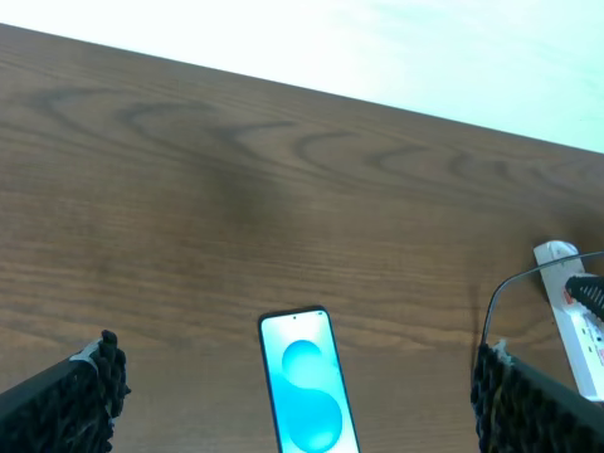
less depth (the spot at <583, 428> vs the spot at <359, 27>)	spot at <583, 428>
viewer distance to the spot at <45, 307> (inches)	14
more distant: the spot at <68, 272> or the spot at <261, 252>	spot at <261, 252>
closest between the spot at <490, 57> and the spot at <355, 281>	spot at <355, 281>
